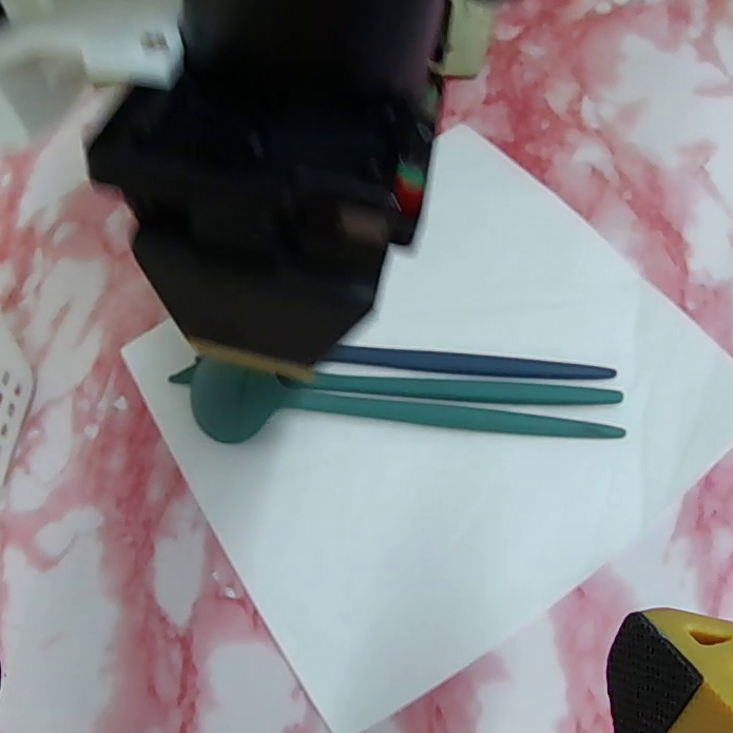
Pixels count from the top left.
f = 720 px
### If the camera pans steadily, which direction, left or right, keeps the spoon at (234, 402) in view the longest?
left

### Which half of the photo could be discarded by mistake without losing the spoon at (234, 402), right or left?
right

